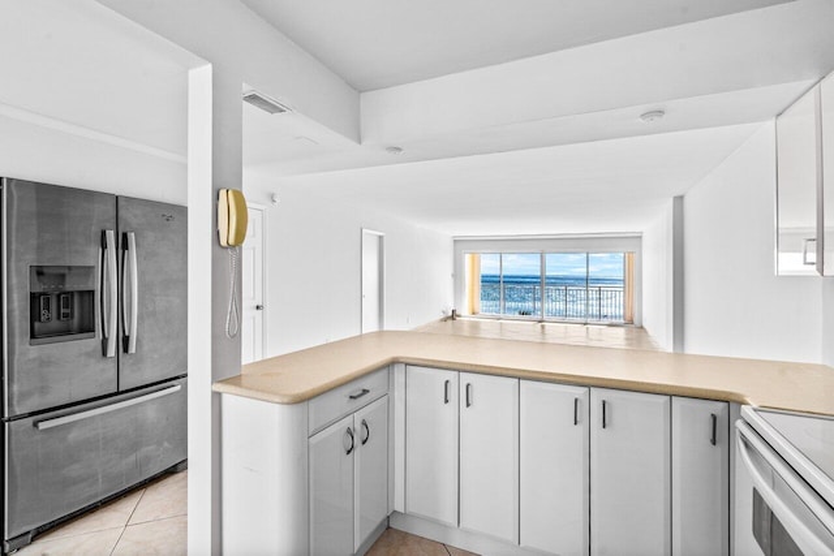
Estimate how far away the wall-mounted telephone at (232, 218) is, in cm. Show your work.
Edges: (232, 188), (232, 248)
Real size across the view ~ 23.9 cm
Size in the image = 248 - 188 = 60 px
Focal length ~ 410 px
Depth = focal length * real size / size in the image = 410 * 23.9 / 60 = 163.3 cm
